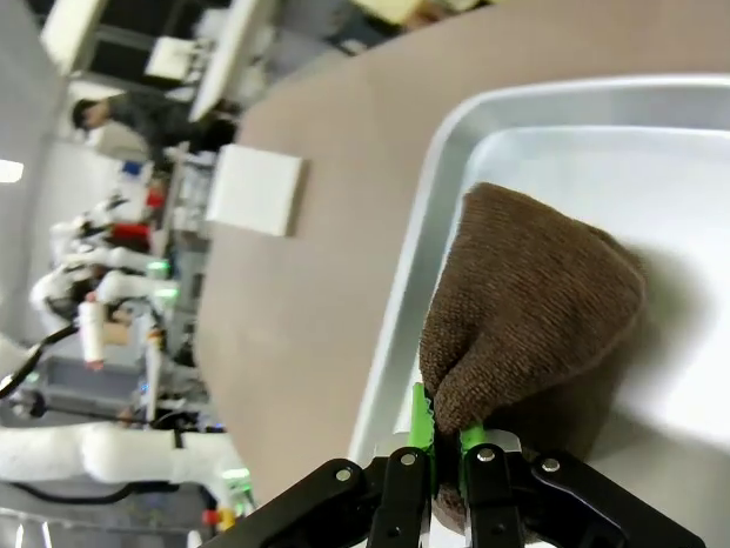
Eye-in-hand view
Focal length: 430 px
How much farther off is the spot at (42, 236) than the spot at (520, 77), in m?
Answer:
4.20 m
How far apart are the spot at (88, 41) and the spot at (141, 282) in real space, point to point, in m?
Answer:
4.67 m
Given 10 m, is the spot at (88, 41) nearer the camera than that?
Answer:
Yes
